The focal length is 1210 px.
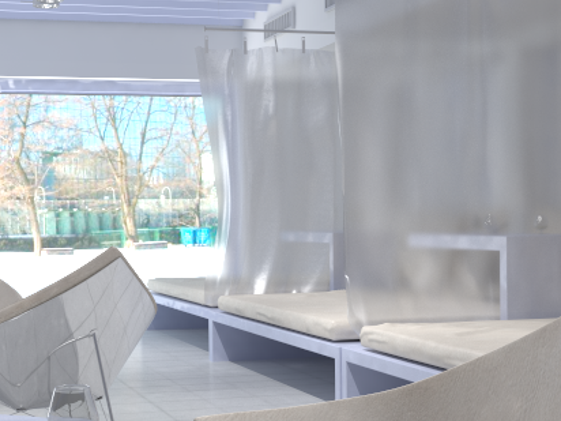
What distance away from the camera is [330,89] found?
737 cm

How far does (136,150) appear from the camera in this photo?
38.3ft

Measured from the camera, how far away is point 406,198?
5160mm

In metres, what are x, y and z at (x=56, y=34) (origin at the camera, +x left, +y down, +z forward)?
(1.80, -1.41, 9.70)

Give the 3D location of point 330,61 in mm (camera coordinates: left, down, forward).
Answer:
(-299, -898, 7389)

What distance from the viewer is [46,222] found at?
1141cm

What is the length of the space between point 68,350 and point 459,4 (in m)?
2.37

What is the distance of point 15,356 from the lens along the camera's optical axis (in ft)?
12.8

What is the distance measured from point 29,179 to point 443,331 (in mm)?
7406

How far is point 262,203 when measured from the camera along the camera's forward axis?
7.28 metres

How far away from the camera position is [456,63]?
5.24m

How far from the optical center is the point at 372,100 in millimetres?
5098

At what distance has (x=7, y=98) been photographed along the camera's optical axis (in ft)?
37.1

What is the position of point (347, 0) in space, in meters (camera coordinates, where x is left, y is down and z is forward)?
(-0.28, -0.87, 5.08)

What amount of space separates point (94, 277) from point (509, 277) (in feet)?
7.00
